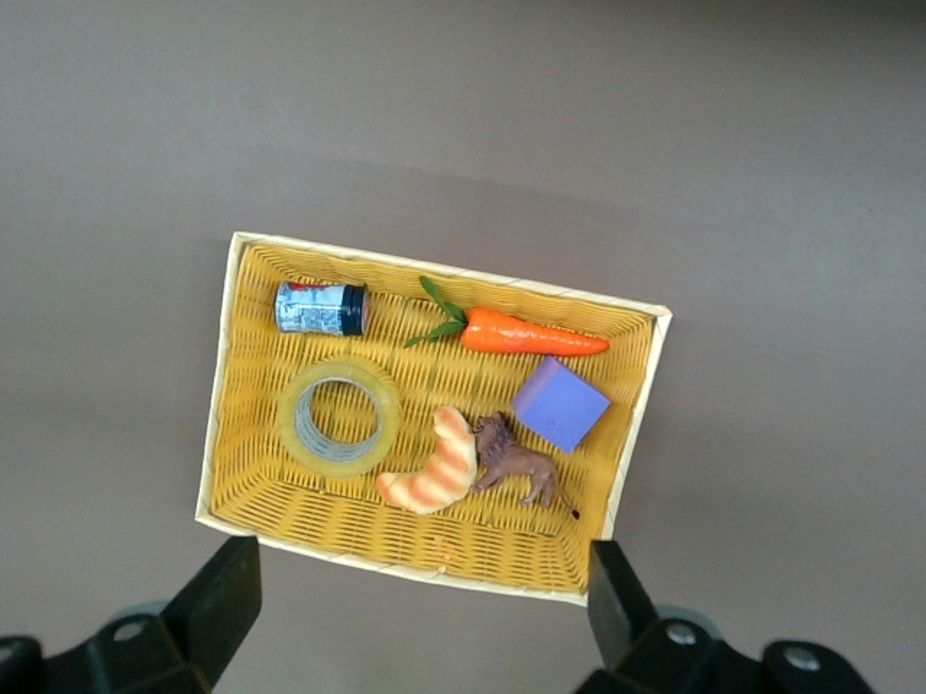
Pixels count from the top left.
### In the horizontal range covered by the carrot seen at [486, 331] and the tape, is the tape at the left or right end?
left

### In pixel coordinates, is x of the tape minus x of the carrot negative or positive?
negative

